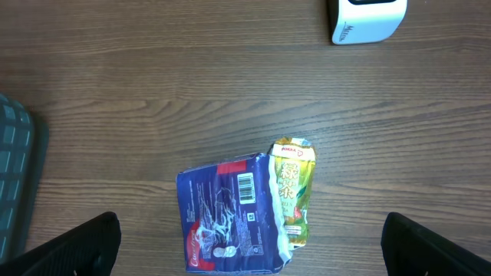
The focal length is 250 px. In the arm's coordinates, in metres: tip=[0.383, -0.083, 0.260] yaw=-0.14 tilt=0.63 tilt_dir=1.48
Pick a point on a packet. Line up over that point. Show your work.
Packet: pixel (292, 149)
Spot straight below the gripper: (250, 198)
Offset right in the image ≈ 0.054 m
Offset up in the image ≈ 0.059 m
Image right, in the arm's axes = (cos(yaw), sin(yaw)) = (cos(-0.14), sin(-0.14)) = (0.990, -0.140)
Image up, in the arm's axes = (-sin(yaw), cos(yaw)) = (0.140, 0.990)
Move = offset right × image right + offset up × image up = 0.054 × (0.990, -0.140) + 0.059 × (0.140, 0.990) = (0.062, 0.051) m
Target = tip + move = (0.383, -0.083) + (0.062, 0.051) = (0.445, -0.032) m
Distance to move = √(0.062² + 0.051²) = 0.080 m
Lined up before moving (within 0.02 m)? 0.080 ≥ 0.02, so no
